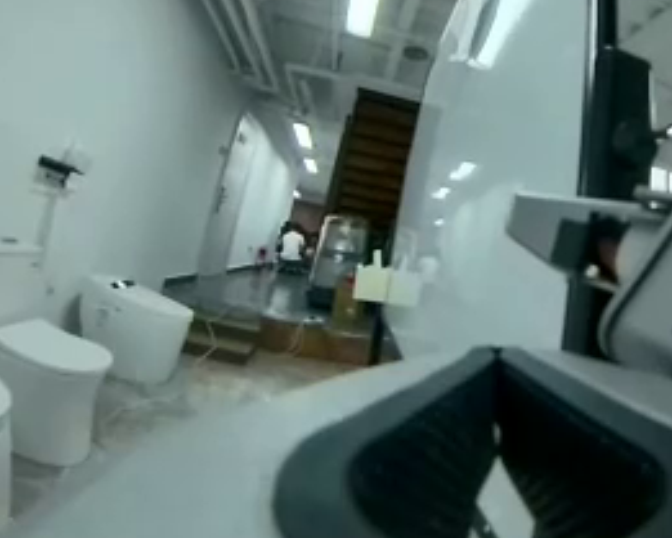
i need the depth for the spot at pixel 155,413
The image puts the spot at pixel 155,413 at a depth of 2.01 meters.

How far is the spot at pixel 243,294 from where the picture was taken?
The distance between the camera and the spot at pixel 243,294 comes out to 4.40 meters.

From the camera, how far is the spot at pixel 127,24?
The spot at pixel 127,24 is at a depth of 1.97 meters.

